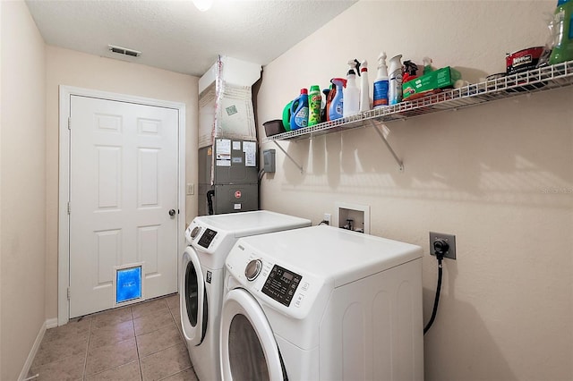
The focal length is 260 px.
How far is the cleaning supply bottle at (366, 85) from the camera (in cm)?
134.1
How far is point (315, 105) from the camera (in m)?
1.641
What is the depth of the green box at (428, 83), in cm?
105.4
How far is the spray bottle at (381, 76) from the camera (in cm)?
129.5
